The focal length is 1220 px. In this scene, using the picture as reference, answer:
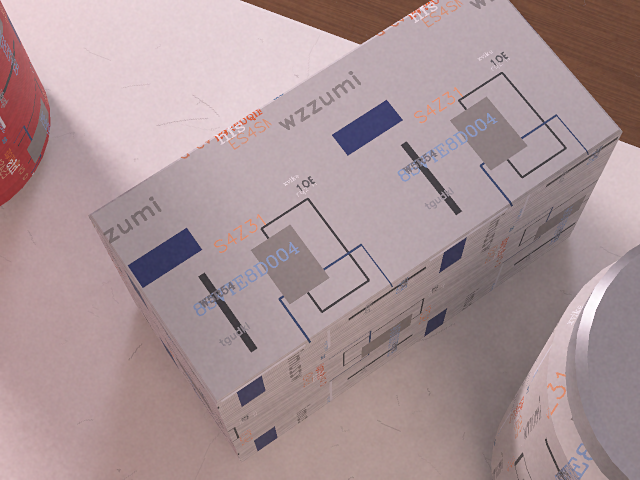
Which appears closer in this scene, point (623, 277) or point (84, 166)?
point (623, 277)

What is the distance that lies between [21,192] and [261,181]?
0.117 metres

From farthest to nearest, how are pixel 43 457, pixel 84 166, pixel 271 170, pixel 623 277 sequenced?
1. pixel 84 166
2. pixel 43 457
3. pixel 271 170
4. pixel 623 277

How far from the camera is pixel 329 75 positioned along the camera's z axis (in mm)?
312

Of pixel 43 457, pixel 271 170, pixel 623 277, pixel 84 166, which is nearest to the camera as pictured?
pixel 623 277

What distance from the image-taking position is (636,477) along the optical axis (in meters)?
0.228

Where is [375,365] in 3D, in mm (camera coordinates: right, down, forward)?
(16, 37, 358)

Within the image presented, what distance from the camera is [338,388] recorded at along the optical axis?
1.157 feet

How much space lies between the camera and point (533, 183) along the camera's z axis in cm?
30.1

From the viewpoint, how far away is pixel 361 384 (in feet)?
1.192

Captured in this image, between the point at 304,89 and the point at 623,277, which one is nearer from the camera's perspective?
the point at 623,277

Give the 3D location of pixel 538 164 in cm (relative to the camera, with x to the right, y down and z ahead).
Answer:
(5.4, -1.9, 30.3)

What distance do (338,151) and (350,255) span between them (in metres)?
0.028

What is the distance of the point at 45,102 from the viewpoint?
1.260ft

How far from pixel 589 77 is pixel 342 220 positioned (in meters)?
0.973

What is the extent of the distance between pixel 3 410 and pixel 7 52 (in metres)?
0.106

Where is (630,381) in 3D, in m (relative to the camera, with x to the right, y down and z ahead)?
(0.059, 0.027, 0.233)

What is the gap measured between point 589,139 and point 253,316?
0.312 ft

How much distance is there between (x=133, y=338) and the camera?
37.0cm

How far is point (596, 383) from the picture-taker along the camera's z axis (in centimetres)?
23.3

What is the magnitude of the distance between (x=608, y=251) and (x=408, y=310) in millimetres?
85

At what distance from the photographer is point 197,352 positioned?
28.8cm
